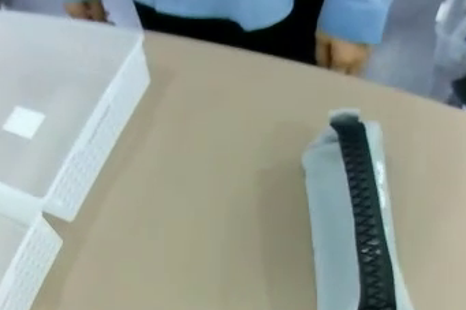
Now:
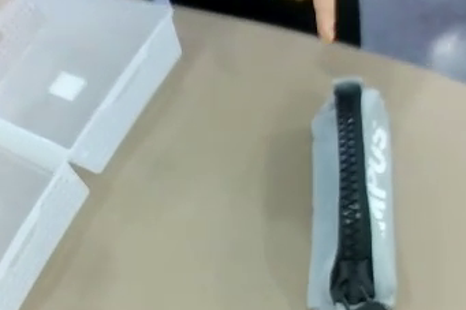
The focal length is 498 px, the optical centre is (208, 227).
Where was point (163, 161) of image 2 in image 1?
[143, 205]
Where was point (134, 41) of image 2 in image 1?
[96, 71]
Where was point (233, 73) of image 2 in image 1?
[209, 103]
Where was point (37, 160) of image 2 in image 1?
[0, 209]
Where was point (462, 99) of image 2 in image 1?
[451, 123]
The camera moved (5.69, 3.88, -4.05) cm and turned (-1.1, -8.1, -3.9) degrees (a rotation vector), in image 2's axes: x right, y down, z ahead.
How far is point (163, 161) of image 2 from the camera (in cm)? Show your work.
Match in image 1: (143, 205)
Lens distortion: small
Without the rotation = (143, 205) rotated by (1.1, 8.1, 3.9) degrees = (216, 194)
Shift in x = 216 − 163 = 53 px
Pixels from centre = 216 − 208 = 8 px
Depth = (focal length × move right − pixels from centre × move ahead) / shift = (498 × 5.69 − 8 × (-4.05)) / 53 = (2833.62 − (-32.4)) / 53 = 2866.02 / 53 = 54.1 cm
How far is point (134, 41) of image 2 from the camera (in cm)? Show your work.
Match in image 1: (96, 71)
Lens distortion: too large to triangulate
Estimated depth ≈ 62.0 cm
